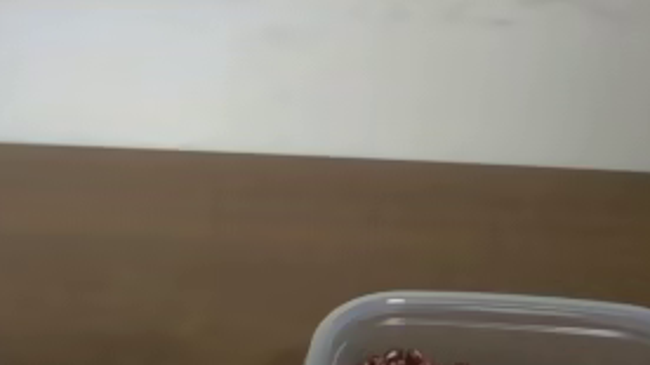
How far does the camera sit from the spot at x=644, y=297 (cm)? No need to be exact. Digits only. 45
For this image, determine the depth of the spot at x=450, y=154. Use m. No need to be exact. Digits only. 0.62
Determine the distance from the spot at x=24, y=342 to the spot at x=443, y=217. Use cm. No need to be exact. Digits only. 29
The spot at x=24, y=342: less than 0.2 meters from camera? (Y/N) N
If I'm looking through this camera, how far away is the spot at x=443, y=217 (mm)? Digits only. 537
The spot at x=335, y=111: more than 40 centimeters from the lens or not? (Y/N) Y
